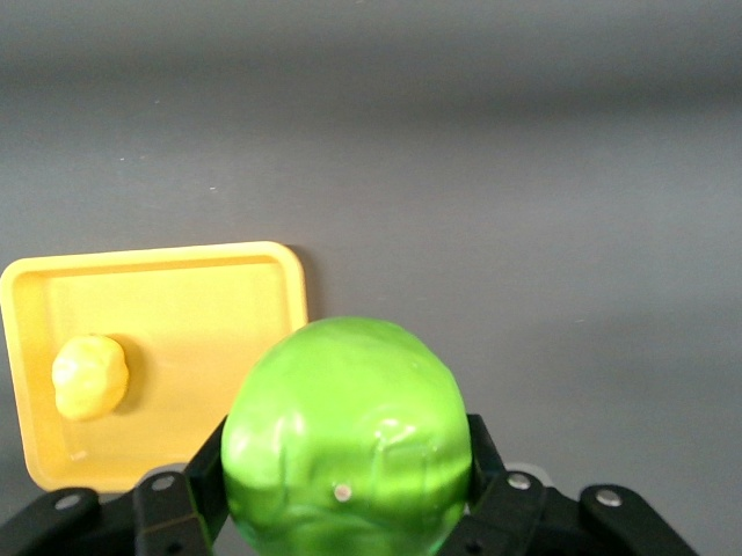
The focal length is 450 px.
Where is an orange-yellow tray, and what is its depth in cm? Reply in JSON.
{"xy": [174, 291], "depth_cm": 48.7}
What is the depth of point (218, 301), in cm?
48.5
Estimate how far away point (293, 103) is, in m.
0.459
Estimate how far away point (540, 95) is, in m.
0.444
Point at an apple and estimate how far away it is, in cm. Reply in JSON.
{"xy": [349, 434], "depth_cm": 12.5}
